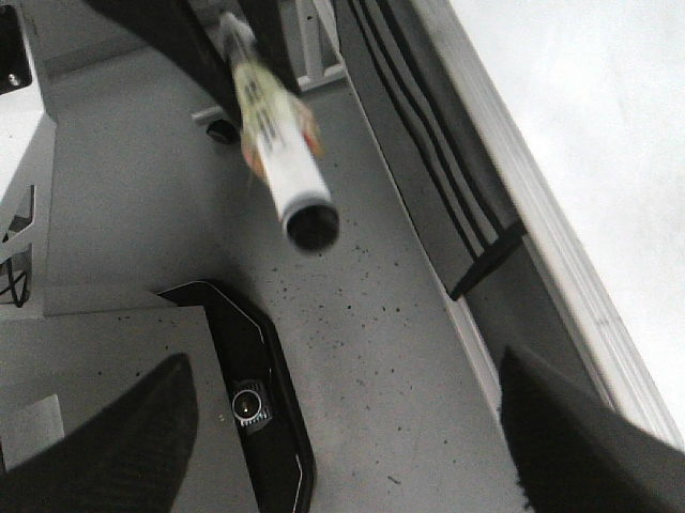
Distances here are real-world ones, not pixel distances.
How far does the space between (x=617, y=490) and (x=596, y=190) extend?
0.213m

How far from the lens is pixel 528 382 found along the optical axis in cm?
9.6

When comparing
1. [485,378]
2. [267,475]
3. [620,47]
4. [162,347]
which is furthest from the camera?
[267,475]

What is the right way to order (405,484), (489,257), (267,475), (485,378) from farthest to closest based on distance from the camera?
(405,484)
(267,475)
(485,378)
(489,257)

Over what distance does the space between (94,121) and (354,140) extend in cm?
59.9

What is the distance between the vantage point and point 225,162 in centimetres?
117.6

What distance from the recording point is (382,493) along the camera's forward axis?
98.1 centimetres

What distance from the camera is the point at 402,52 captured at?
471 millimetres

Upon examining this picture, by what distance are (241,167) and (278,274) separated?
262mm

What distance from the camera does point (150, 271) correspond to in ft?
3.629

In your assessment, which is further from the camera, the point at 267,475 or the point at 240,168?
the point at 240,168

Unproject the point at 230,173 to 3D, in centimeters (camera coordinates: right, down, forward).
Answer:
(-25.9, -16.0, 116.8)

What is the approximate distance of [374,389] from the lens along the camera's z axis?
1033mm

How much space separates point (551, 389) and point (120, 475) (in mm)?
71

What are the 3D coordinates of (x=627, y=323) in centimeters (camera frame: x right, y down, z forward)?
(13.2, 3.7, 24.8)

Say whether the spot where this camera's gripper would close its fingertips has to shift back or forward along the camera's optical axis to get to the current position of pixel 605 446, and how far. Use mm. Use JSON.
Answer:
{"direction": "back", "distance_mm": 43}

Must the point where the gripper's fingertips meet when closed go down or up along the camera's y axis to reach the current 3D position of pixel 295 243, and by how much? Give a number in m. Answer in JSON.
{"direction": "up", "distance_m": 0.032}

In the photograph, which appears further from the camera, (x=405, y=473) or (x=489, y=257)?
(x=405, y=473)

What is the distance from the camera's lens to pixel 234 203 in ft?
3.768

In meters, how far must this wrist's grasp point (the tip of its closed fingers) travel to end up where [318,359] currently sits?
0.955

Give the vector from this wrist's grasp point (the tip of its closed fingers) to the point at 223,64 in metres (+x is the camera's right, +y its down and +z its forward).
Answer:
(-0.042, -0.092, 0.058)

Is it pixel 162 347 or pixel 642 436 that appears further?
pixel 162 347

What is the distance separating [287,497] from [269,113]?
85.1 cm

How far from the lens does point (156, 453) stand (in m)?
0.090

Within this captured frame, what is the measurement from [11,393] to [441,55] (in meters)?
0.443

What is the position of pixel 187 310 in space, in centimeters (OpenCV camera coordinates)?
(-25.7, 10.5, 85.0)

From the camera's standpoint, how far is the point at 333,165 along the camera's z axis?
3.822 ft
